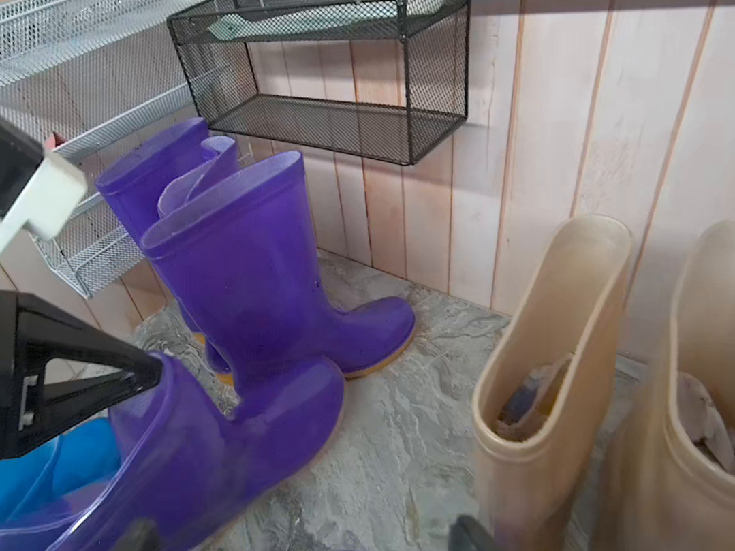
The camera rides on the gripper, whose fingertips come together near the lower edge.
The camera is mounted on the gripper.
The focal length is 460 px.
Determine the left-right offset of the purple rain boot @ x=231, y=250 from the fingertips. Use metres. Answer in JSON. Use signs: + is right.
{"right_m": -0.072}

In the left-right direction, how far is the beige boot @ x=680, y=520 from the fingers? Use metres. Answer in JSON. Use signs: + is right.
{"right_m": 0.167}

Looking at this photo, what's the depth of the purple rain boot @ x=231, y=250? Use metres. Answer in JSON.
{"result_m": 0.416}

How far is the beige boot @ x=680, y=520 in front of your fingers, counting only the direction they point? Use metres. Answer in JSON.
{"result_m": 0.078}

